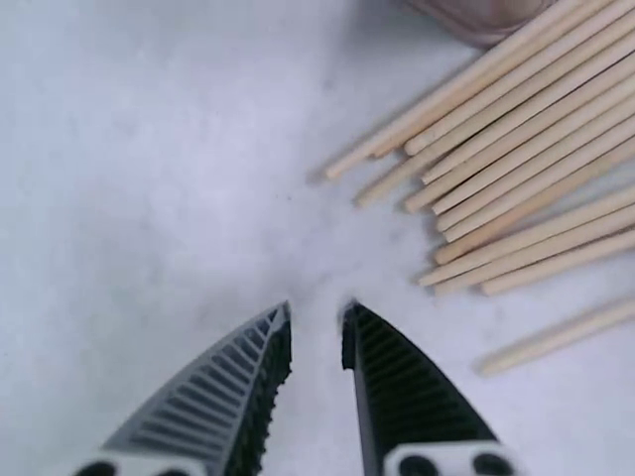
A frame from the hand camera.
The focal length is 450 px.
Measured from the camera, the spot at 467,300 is 0.155 m away.
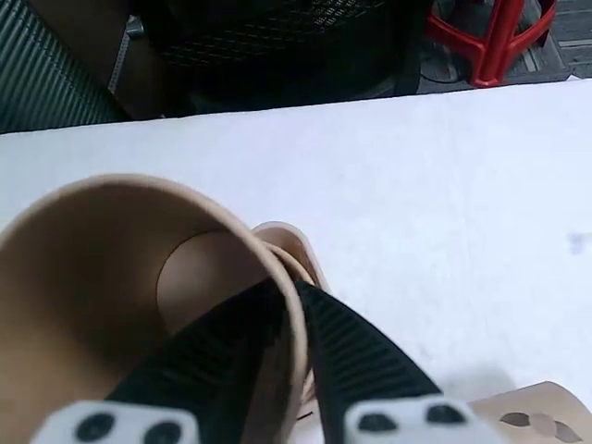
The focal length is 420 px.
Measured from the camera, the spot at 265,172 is 0.385 m away.
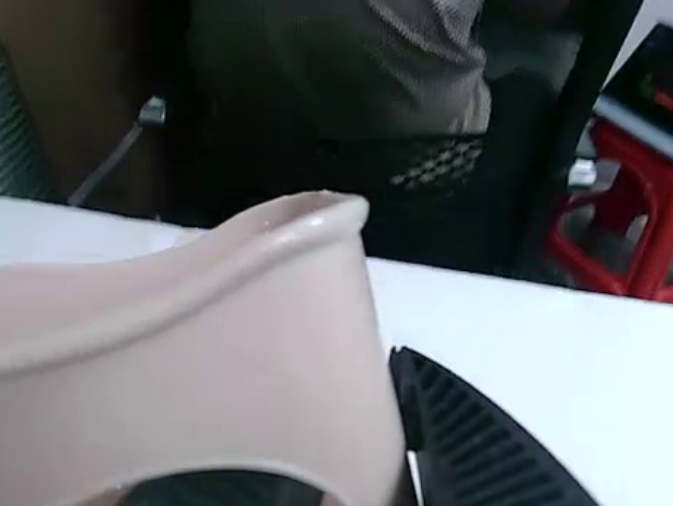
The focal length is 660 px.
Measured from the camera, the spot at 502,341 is 0.397 m away.
